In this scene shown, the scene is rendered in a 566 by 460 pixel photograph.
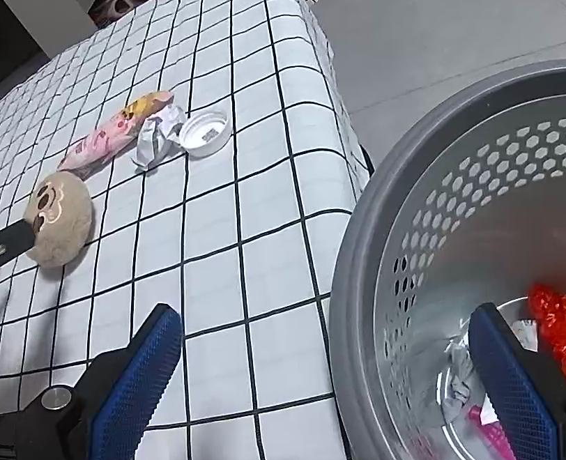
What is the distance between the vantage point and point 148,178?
0.998ft

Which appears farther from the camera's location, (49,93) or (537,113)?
(49,93)

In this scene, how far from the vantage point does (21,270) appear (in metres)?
0.321

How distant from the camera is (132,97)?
38.5cm

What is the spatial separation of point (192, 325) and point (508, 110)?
0.205 meters

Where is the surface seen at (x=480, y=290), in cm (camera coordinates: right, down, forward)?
(16.9, 5.4, 33.9)

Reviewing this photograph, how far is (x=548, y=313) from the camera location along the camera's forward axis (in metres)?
0.316

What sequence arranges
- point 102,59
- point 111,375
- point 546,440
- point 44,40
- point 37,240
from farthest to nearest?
1. point 44,40
2. point 102,59
3. point 37,240
4. point 111,375
5. point 546,440

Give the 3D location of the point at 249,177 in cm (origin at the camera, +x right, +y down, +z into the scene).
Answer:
(-2.0, -3.2, 26.1)

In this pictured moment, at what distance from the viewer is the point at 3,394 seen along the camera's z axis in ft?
0.842

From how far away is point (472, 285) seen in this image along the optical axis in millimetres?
324

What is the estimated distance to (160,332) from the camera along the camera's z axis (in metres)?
0.103

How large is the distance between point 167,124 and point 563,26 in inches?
38.78

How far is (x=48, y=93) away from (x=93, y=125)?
19.9 centimetres

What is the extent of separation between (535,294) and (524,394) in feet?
1.026

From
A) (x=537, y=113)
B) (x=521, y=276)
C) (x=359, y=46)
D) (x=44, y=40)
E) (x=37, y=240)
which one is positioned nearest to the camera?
(x=537, y=113)

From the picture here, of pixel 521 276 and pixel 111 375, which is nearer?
pixel 111 375

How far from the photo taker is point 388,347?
184 mm

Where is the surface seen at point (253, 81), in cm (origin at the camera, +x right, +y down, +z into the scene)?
(-2.4, -11.3, 31.4)

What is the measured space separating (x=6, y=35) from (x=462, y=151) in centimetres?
303.8

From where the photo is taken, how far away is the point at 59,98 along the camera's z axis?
480 mm

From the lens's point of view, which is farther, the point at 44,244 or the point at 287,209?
the point at 44,244

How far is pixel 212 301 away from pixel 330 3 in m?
1.225
